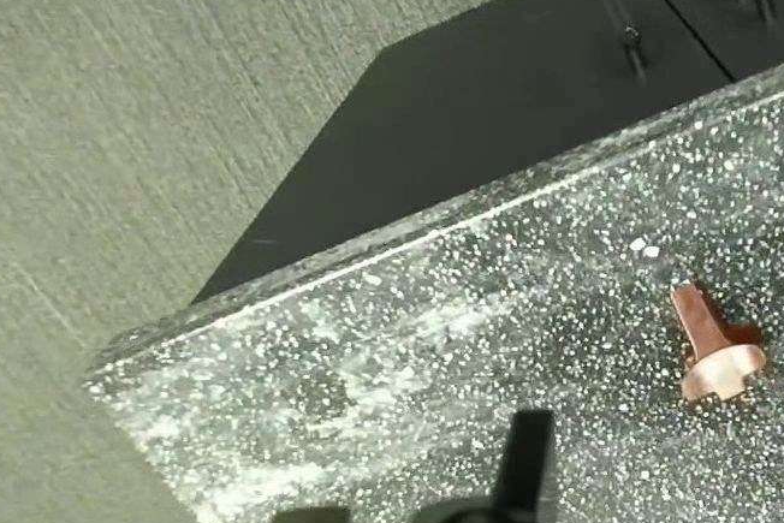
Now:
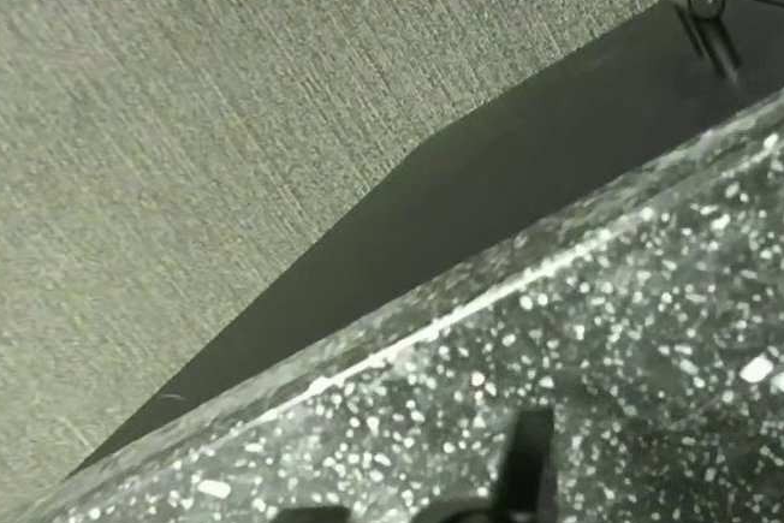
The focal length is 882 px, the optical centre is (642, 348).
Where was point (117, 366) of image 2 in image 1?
[72, 220]
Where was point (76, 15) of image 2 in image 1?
out of view
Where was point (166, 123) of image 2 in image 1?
[137, 3]
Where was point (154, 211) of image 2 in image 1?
[119, 82]
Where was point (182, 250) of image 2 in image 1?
[143, 121]
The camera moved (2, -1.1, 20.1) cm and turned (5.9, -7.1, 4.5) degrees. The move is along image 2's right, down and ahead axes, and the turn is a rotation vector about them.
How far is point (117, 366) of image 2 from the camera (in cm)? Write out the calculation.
Same point in image 1: (72, 220)
Lens distortion: small
Corrected for the turn = (72, 220) rotated by (-5.9, 7.1, -4.5) degrees = (215, 355)
Disparity in x = 215 − 117 = 98 px
Pixels from centre = 215 − 642 = -427 px
Depth = (focal length × move right − pixels from centre × move ahead) ÷ disparity = (882 × 2 − (-427) × 20.1) ÷ 98 = (1764 − (-8582.7)) ÷ 98 = 10346.7 ÷ 98 = 105.6 cm
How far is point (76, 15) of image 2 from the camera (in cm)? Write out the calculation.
Same point in image 1: out of view, so can't triangulate
Depth by eye ≈ 88.7 cm
